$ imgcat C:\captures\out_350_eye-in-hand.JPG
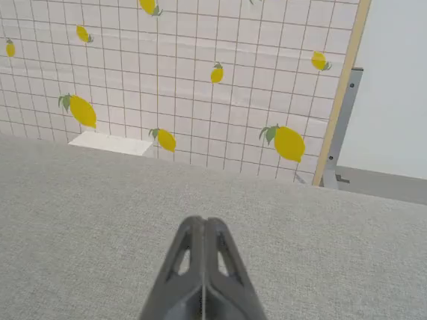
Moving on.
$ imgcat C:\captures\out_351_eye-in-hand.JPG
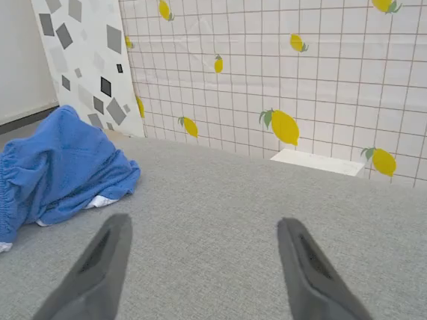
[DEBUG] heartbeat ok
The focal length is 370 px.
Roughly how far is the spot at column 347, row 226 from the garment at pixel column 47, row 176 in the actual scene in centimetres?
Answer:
27.2 centimeters
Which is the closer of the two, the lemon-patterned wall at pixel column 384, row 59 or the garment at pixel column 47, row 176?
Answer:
The garment
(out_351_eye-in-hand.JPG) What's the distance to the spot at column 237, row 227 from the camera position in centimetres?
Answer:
32.5 centimeters
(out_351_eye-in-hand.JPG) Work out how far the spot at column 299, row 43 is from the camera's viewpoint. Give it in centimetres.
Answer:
88.6 centimeters
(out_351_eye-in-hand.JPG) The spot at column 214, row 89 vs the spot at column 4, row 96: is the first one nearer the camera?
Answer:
Yes
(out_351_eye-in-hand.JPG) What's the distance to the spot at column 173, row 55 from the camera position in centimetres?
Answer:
112.2 centimeters
